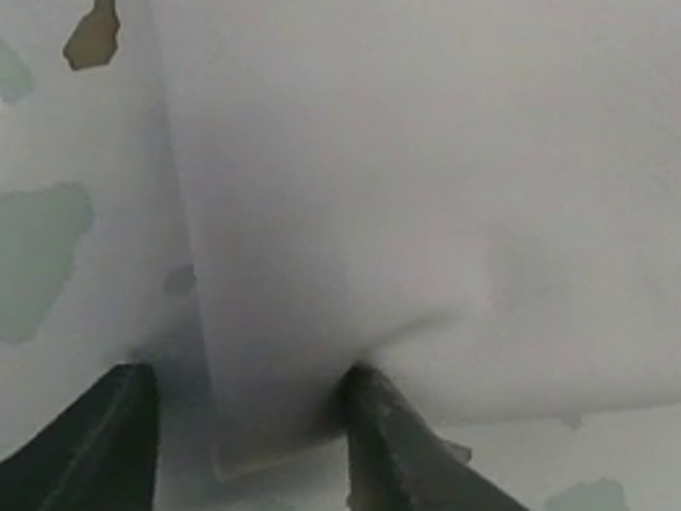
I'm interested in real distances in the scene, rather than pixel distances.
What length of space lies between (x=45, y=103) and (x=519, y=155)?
6.5 cm

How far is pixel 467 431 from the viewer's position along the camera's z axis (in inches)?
6.42

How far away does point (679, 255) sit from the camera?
0.152 metres

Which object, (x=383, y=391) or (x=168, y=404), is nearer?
(x=383, y=391)

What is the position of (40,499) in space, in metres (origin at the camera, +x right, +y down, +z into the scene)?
(-0.027, 0.022, 0.093)

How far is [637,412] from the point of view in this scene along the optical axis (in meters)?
0.166

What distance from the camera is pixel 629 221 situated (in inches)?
5.87

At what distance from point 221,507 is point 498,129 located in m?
0.073

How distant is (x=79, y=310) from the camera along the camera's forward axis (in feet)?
0.473

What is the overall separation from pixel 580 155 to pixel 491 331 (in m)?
0.030

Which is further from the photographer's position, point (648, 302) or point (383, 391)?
point (648, 302)

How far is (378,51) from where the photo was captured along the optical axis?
0.438ft

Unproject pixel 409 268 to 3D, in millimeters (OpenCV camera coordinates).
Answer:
(10, 2, 148)

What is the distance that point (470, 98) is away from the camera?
0.138 meters

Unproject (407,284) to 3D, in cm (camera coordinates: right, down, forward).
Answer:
(1.0, 0.4, 15.0)

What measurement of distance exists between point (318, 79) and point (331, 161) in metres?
0.012

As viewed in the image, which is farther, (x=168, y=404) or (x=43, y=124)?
(x=168, y=404)

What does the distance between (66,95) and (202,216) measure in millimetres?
25

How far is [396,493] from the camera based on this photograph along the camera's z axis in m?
0.098

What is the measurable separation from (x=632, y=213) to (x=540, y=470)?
4.6 centimetres

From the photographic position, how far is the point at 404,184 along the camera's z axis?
0.467 ft
